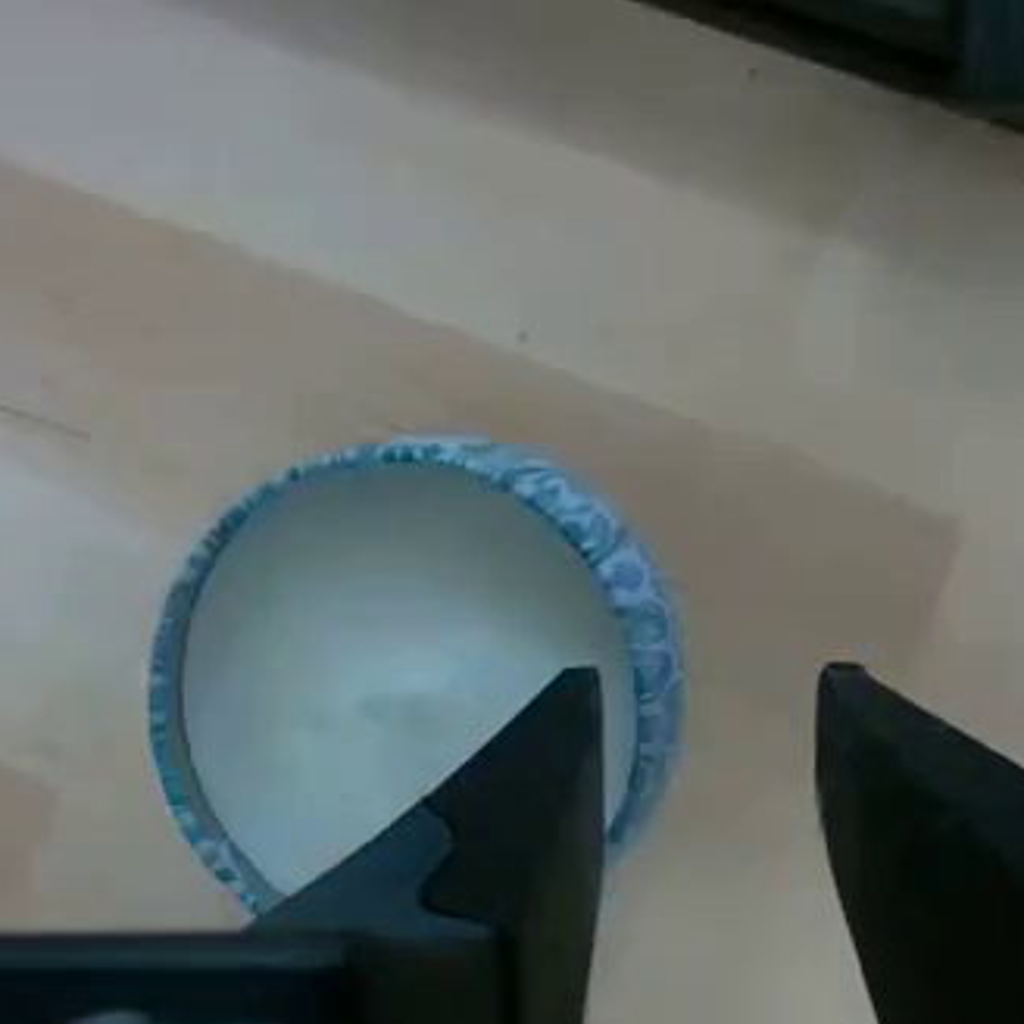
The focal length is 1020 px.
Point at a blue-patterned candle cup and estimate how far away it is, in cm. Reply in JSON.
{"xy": [423, 572], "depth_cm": 12.2}
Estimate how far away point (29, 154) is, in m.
0.160
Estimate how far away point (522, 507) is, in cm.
12.0
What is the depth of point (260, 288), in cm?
15.7
